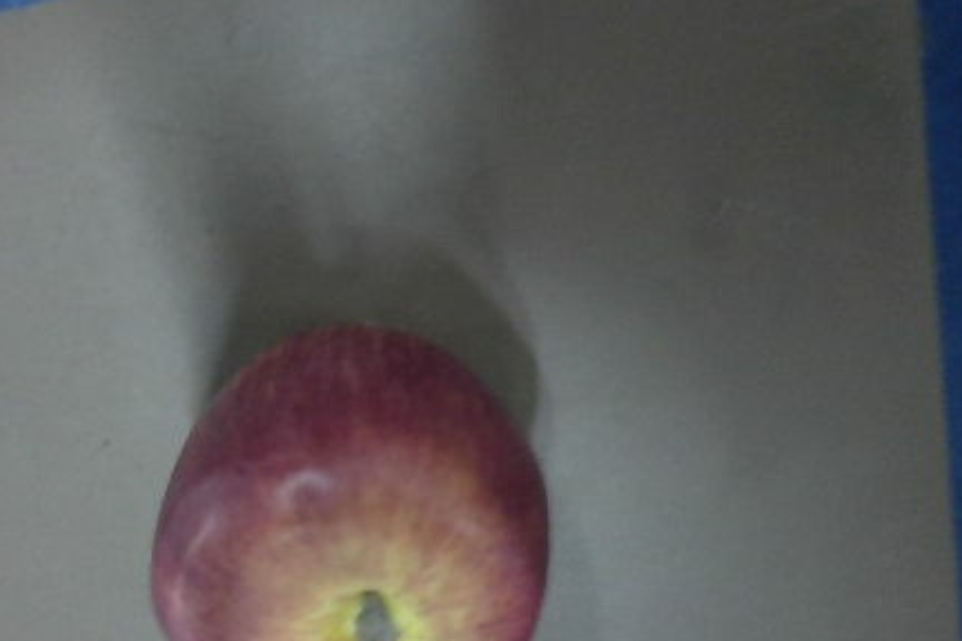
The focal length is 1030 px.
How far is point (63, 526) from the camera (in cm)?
23.8
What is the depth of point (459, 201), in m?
0.20
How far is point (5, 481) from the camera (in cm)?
23.5
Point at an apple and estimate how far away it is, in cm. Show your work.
Pixel: (350, 555)
Opposite edges: (171, 484), (540, 607)
Size in pixels = sqrt((540 - 171)^2 + (607 - 484)^2) = 389 px
Actual size ≈ 6.8 cm
Depth = focal length * actual size / size in pixels = 1030 * 6.8 / 389 = 18.0 cm
